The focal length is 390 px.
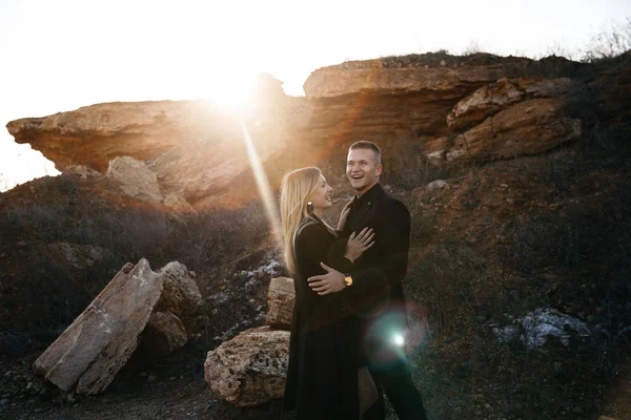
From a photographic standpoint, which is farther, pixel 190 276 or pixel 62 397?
pixel 190 276

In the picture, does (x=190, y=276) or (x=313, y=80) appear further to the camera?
(x=313, y=80)

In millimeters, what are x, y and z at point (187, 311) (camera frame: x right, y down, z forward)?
(-2079, 1652, 6305)

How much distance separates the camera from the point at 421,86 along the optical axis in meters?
10.9

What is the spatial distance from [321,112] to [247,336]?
8.89 meters

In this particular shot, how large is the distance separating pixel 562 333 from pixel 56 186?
11.8m

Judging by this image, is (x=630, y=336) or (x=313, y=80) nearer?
(x=630, y=336)

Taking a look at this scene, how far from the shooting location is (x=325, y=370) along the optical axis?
7.57ft

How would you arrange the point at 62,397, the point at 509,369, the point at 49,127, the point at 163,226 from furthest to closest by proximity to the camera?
the point at 49,127, the point at 163,226, the point at 62,397, the point at 509,369

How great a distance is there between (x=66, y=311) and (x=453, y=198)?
731 cm

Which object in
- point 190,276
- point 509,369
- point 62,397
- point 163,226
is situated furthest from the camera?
point 163,226

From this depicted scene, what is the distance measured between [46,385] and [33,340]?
49.4 inches

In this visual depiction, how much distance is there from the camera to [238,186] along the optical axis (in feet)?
41.1

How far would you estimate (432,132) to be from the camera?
1171 cm

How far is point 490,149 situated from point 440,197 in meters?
2.49

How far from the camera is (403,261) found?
8.34ft

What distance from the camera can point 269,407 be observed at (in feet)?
13.0

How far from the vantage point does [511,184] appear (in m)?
7.61

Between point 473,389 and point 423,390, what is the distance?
47 cm

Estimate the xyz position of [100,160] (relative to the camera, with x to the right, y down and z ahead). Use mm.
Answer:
(-8583, -1994, 15461)

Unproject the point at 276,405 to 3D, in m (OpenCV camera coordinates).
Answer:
(-0.40, 1.99, 3.93)

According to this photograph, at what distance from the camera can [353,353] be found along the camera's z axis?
2.40m

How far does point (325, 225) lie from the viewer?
262 cm
